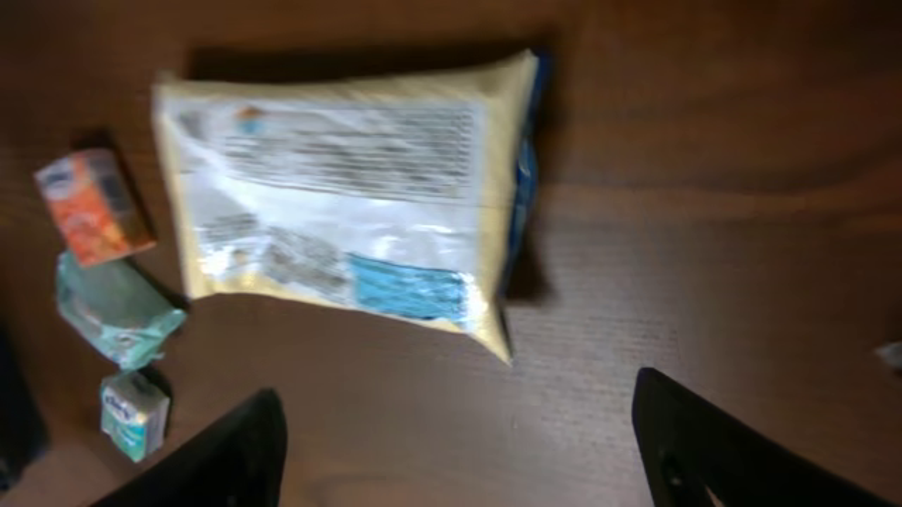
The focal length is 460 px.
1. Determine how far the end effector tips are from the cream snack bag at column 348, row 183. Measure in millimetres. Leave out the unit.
128
